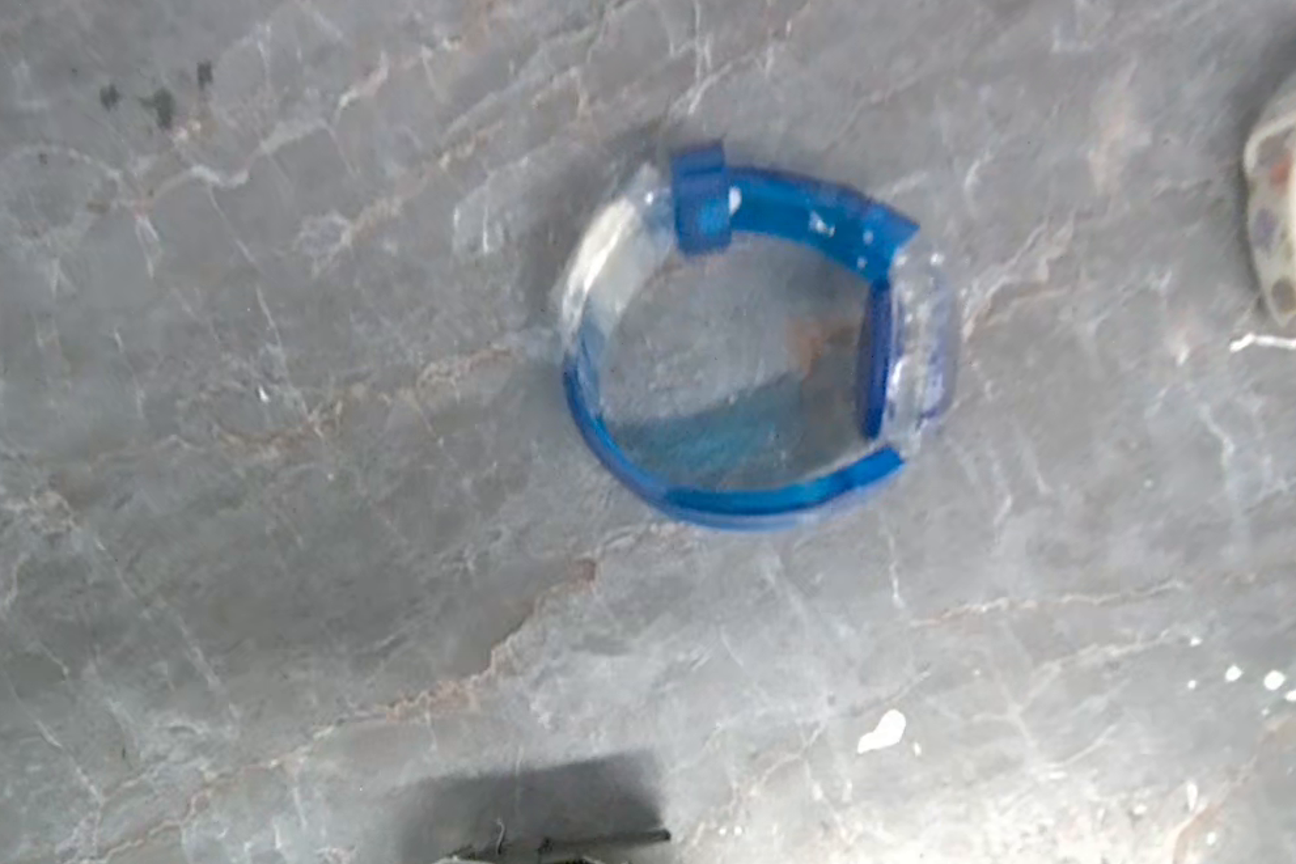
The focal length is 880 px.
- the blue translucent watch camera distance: 17.1 cm.
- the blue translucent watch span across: 7.7 cm.
